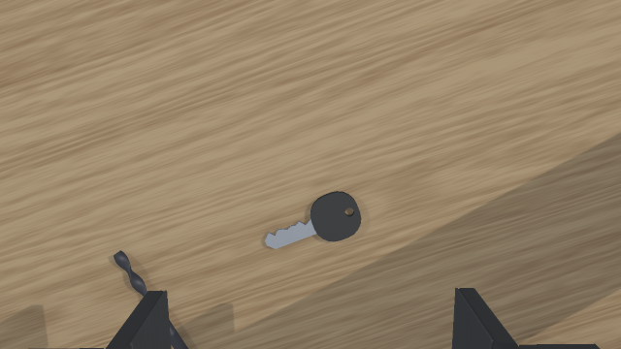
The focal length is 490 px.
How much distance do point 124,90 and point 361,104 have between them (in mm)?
101

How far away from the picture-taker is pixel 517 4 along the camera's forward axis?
200mm

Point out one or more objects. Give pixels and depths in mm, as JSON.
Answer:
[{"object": "key", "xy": [322, 221], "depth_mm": 214}]

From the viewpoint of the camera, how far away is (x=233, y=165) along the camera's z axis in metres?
0.212

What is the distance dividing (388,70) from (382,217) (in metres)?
0.064

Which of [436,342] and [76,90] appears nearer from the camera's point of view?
[76,90]

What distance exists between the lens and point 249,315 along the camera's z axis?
0.226m

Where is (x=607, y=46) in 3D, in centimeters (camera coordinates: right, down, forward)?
(12.4, -5.4, 20.3)

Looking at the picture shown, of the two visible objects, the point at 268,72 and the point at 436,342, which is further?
the point at 436,342

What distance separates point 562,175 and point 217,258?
0.157m

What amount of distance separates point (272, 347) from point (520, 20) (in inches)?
7.13

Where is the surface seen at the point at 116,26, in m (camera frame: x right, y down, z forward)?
(-0.080, -0.061, 0.201)

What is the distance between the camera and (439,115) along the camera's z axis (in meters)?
0.209

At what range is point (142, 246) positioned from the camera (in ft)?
0.720

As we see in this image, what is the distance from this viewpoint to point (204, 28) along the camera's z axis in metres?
0.201

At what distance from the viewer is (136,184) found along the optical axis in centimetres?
21.4

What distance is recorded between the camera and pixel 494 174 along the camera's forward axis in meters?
0.214

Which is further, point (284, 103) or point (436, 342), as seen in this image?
point (436, 342)
